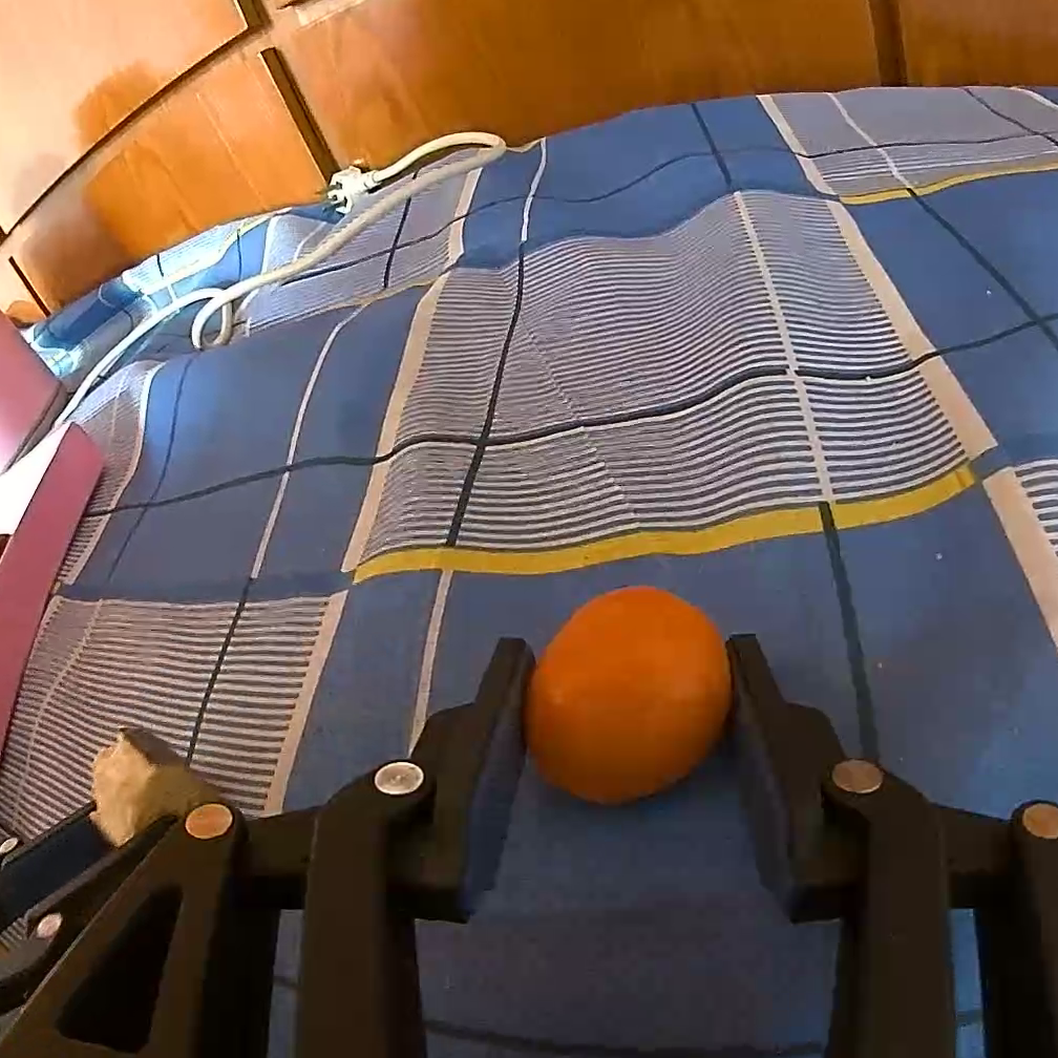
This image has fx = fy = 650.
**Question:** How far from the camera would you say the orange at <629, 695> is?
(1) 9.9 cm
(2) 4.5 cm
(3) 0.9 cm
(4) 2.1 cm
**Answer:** 1

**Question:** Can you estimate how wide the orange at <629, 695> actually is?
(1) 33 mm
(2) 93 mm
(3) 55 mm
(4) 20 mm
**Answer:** 1

